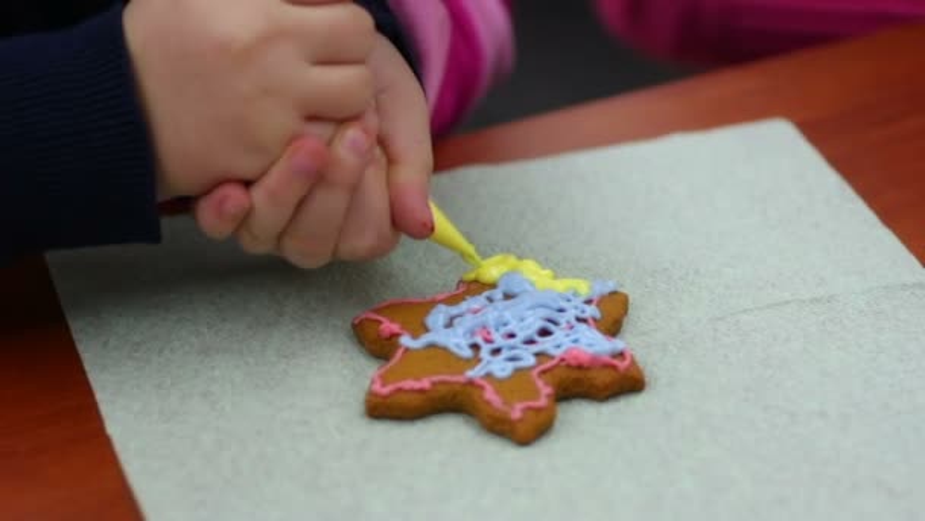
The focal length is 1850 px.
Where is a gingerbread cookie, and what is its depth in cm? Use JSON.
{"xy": [499, 348], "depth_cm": 50.8}
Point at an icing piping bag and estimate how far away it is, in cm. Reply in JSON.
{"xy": [452, 238], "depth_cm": 55.0}
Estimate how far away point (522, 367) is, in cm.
49.9
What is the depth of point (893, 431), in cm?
48.5
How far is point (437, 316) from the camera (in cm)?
52.0
